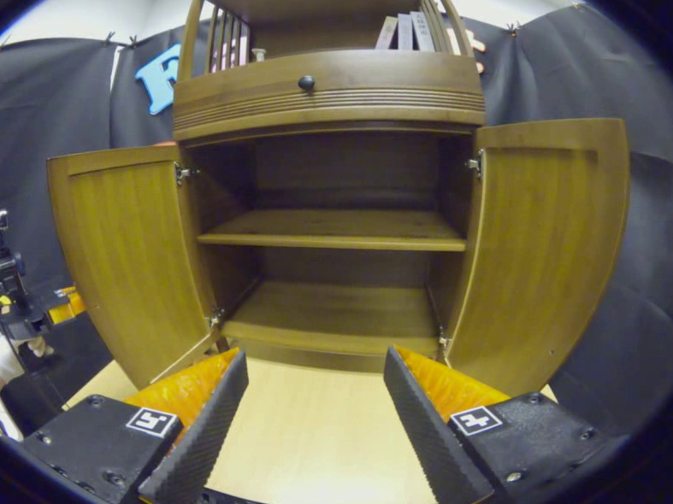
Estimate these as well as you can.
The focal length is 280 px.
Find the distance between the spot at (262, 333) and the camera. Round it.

Roughly 62 cm.

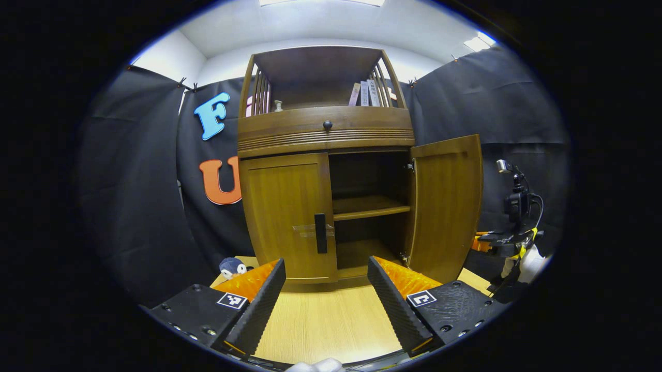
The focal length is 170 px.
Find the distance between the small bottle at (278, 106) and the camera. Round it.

Roughly 68 cm.

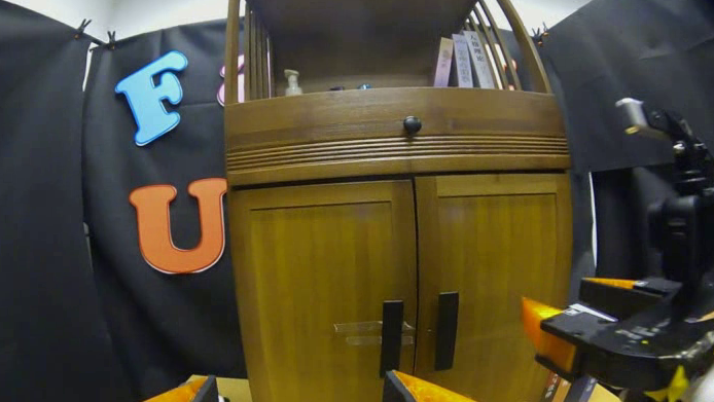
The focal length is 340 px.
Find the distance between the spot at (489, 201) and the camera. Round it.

Roughly 45 cm.

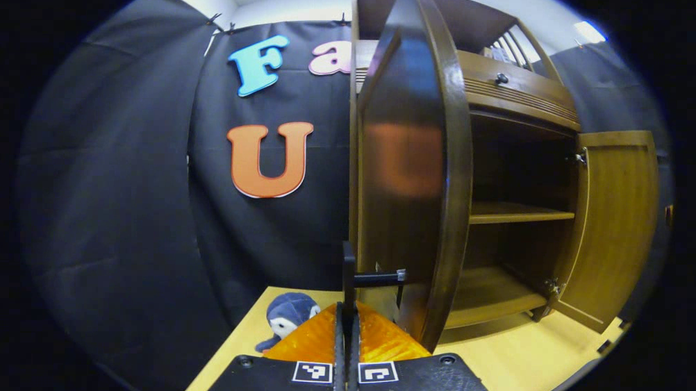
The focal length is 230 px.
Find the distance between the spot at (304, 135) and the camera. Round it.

Roughly 72 cm.

